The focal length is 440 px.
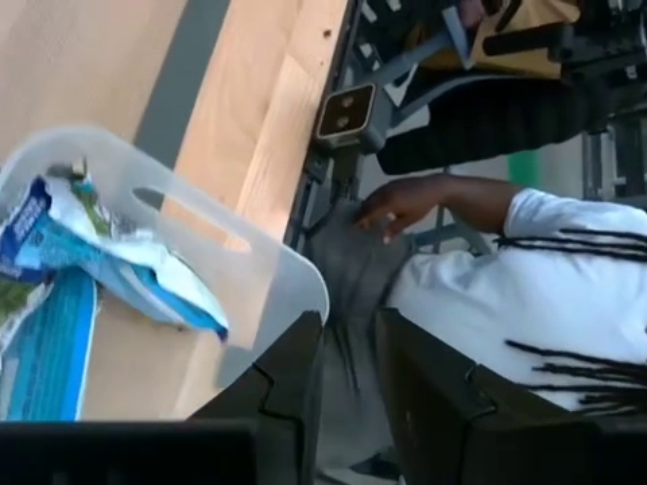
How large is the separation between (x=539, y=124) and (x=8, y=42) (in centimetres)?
112.0

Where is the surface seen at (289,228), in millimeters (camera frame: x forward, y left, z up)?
(317, 25, 10)

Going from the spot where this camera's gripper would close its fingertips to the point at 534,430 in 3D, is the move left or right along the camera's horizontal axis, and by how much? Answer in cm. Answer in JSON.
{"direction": "right", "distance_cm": 1.6}

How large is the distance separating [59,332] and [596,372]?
59.0 cm

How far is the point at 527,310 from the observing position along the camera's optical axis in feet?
1.956

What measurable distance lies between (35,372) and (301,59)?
280 millimetres

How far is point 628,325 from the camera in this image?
1.820ft

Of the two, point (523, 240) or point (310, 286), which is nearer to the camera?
point (310, 286)

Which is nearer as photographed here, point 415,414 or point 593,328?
point 415,414

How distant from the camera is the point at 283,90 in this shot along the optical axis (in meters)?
0.323

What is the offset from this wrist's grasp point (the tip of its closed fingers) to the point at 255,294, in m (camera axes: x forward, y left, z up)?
(0.177, 0.051, -0.014)

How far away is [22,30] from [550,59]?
53.2 cm

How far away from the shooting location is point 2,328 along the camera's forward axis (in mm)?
159

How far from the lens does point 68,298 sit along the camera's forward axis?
16.7 cm

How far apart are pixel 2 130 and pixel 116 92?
5.9 cm

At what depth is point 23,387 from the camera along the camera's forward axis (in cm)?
15.6

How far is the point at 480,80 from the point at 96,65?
106.1 cm

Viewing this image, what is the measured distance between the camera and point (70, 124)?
0.668 ft

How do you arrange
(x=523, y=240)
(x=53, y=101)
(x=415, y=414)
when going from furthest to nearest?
(x=523, y=240)
(x=53, y=101)
(x=415, y=414)

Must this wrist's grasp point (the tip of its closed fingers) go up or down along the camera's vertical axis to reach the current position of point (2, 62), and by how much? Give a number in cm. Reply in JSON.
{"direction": "up", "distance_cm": 9.9}

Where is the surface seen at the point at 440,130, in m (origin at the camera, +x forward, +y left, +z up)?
(1.192, -0.313, 0.303)

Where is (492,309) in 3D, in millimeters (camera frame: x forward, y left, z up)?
(619, -236, -94)

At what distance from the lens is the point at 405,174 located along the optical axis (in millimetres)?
1302

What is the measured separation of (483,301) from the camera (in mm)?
631

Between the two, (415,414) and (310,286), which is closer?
(415,414)

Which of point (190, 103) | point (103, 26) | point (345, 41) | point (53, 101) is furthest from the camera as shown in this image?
point (345, 41)

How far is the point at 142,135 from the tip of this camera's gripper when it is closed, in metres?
0.179
